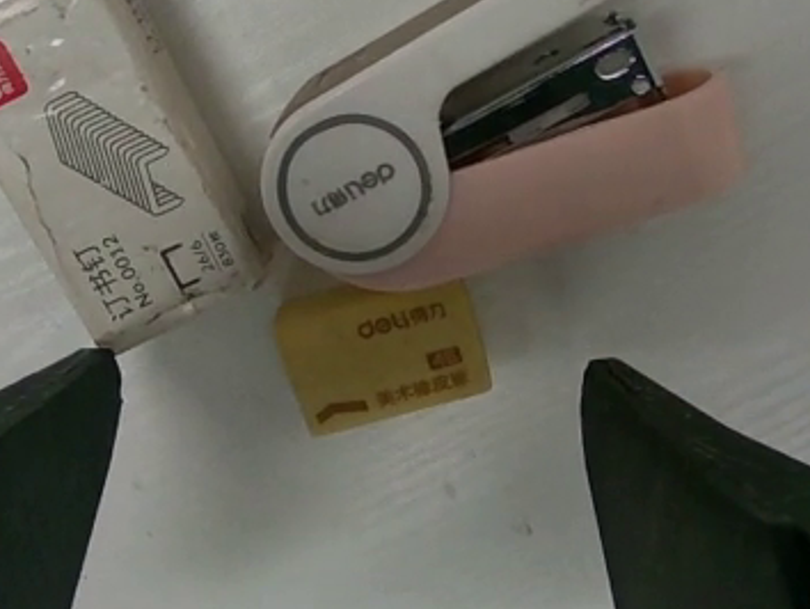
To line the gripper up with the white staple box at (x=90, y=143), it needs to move 37 mm to the left.
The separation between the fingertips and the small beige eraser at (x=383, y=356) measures 7 mm.
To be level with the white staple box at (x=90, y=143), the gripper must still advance 16 mm.
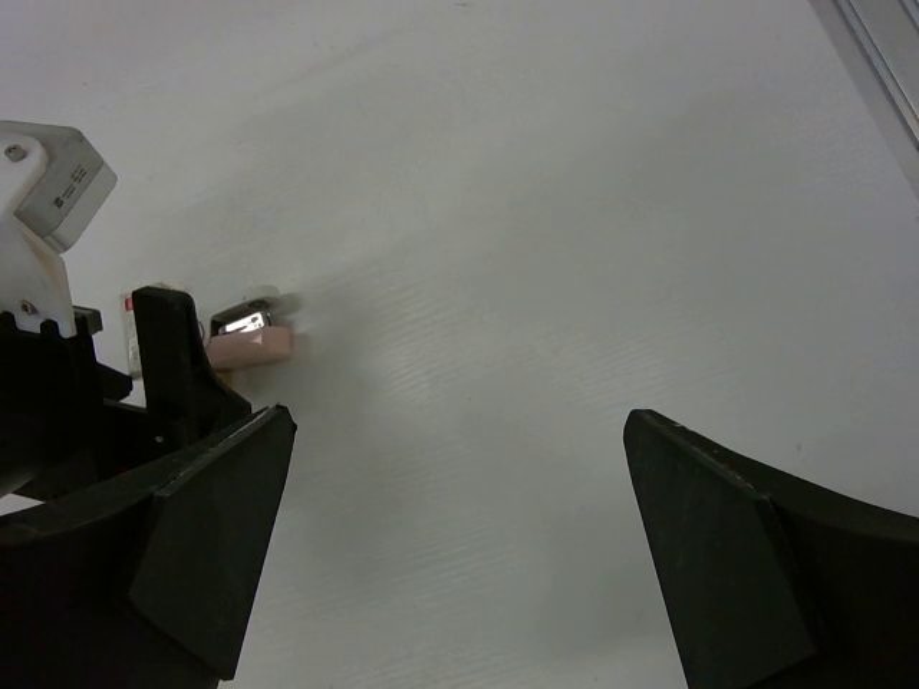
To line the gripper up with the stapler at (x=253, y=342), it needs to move 113 mm to the left.
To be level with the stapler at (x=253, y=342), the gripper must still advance 124 mm.
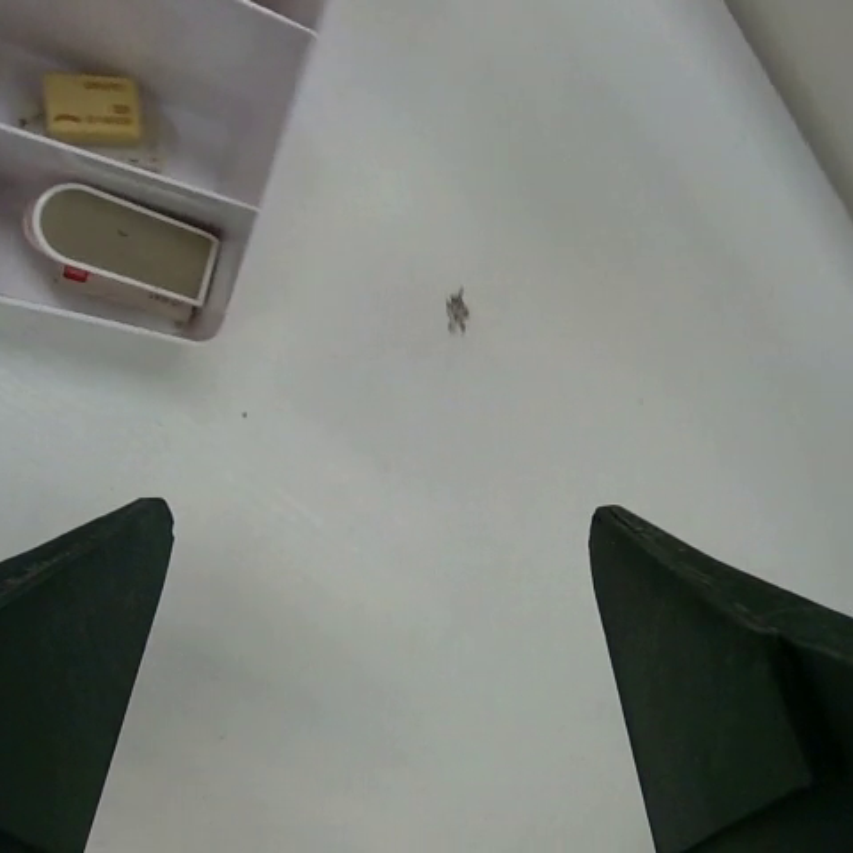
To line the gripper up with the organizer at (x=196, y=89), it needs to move 72 mm to the left.
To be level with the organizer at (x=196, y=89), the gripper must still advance 181 mm.
